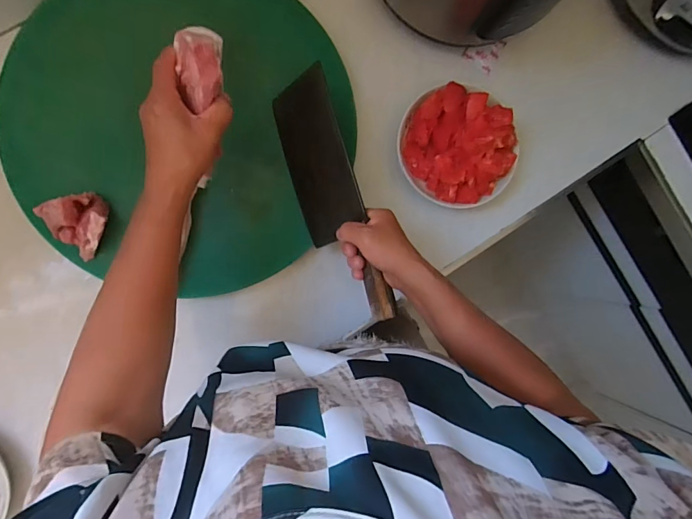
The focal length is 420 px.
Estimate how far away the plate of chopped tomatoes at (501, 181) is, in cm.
59.3
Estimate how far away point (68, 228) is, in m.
0.483
